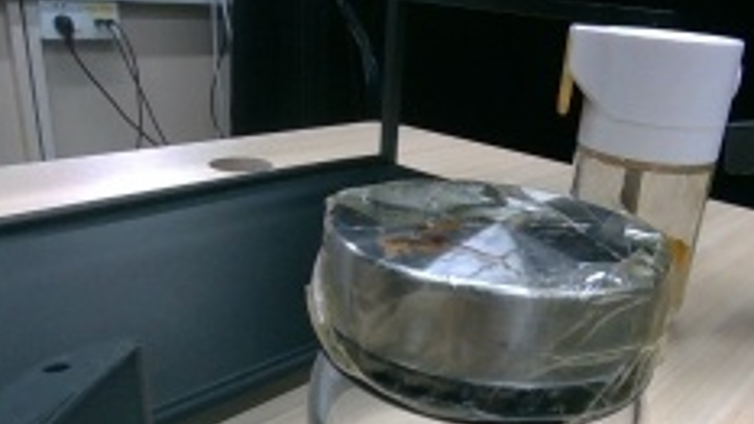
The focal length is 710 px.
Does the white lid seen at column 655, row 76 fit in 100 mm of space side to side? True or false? True
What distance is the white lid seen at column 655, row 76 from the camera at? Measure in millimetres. Roughly 274 mm
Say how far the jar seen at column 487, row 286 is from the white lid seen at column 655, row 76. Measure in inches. Roughly 8.5 in
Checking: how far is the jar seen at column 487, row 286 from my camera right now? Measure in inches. Roughly 3.7 in
